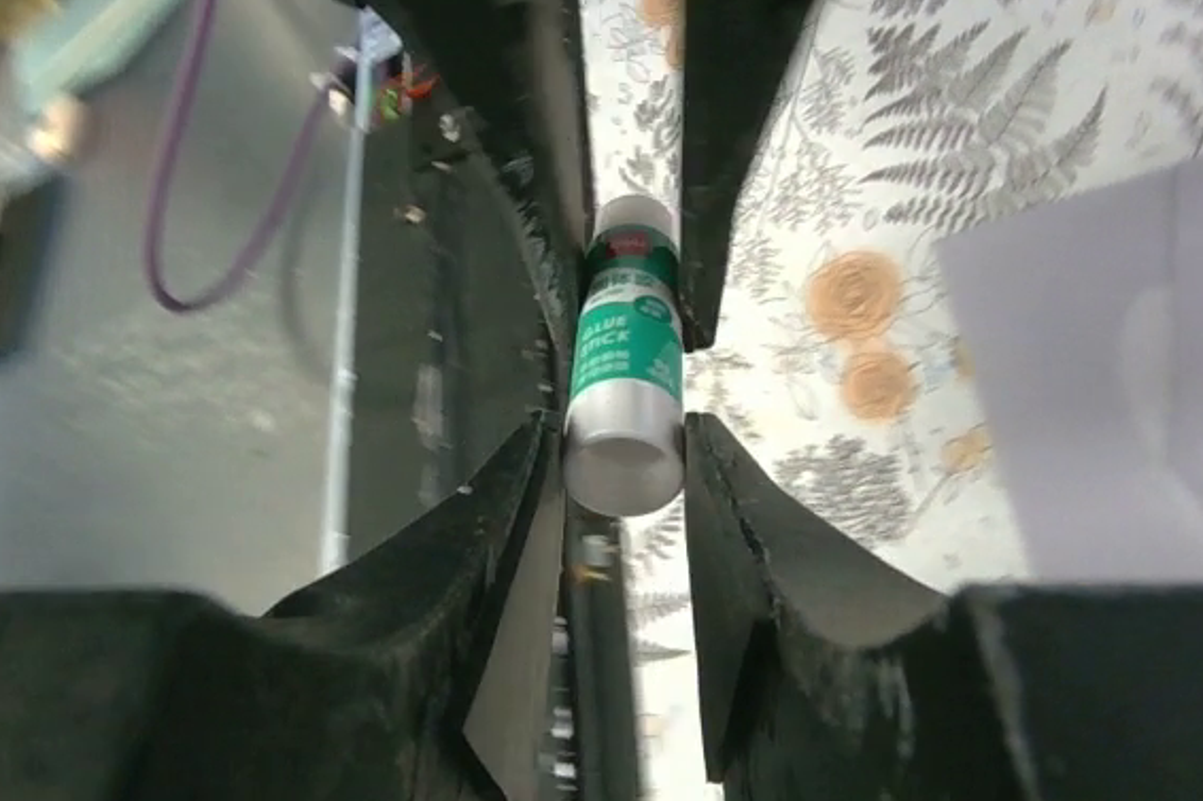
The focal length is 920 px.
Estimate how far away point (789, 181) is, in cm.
41.9
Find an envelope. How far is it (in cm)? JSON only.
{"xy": [1191, 457], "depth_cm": 30.2}
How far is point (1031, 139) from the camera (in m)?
0.375
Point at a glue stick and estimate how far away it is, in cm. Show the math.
Position in the image: (621, 464)
Endpoints: (574, 355), (681, 355)
Size in the image = 681 − 574 = 107 px
Real size ≈ 1.8 cm
Depth = focal length × real size / size in the image = 920 × 1.8 / 107 = 15.5 cm
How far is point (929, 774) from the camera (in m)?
0.035
